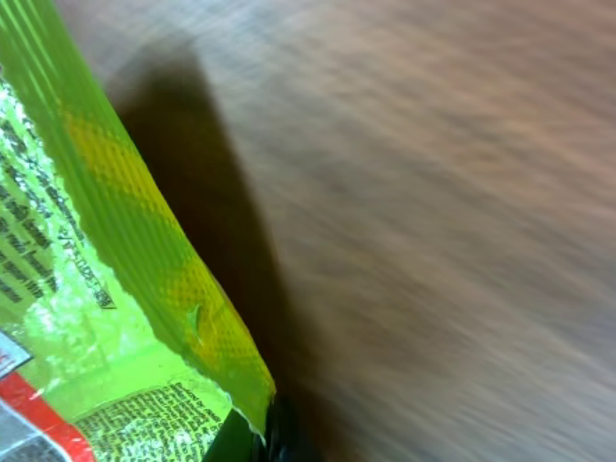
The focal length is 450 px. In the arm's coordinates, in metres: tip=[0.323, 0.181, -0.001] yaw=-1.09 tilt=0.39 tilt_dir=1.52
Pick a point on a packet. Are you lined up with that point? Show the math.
Packet: at (45, 366)
Where the gripper would land: (281, 387)
Gap right in the image ≈ -0.065 m
Gap up in the image ≈ -0.003 m
Image right, in the arm's axes = (cos(yaw), sin(yaw)) = (cos(-1.09), sin(-1.09)) = (0.462, -0.887)
Image up, in the arm's axes = (-sin(yaw), cos(yaw)) = (0.887, 0.462)
Move = gap right × image right + gap up × image up = -0.065 × (0.462, -0.887) + (-0.003) × (0.887, 0.462) = (-0.033, 0.056) m
New position = tip + move = (0.323, 0.181) + (-0.033, 0.056) = (0.290, 0.237) m
Distance to move = √((-0.033)² + 0.056²) = 0.065 m
Lined up (within 0.02 m)? 0.065 ≥ 0.02, so no
